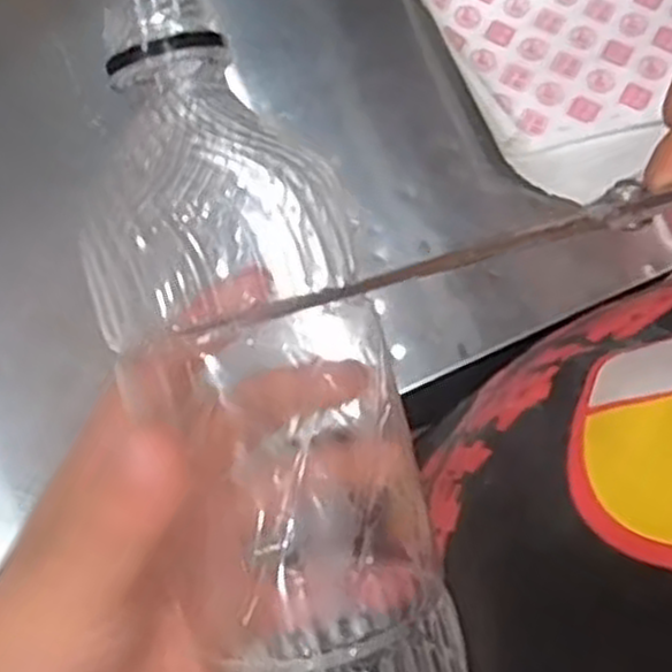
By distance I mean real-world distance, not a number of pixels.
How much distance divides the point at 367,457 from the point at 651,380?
0.08 metres

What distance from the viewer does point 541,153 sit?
0.53 meters

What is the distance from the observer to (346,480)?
0.858 ft

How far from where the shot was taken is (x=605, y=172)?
1.749 ft

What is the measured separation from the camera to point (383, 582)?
254 millimetres

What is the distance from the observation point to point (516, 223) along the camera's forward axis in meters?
0.53

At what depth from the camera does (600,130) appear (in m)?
0.54

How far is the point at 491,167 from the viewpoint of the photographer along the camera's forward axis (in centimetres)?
54.0

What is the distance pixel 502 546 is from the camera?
0.24 metres

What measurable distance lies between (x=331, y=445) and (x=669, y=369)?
9.6 centimetres

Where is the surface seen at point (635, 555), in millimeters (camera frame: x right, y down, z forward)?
(70, 51, 210)

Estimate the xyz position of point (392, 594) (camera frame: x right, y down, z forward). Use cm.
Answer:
(1.6, 7.2, 25.3)

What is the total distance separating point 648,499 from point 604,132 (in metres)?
0.37

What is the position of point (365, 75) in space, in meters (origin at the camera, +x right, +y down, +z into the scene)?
(0.019, -0.166, 0.567)

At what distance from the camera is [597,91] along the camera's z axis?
1.774 feet
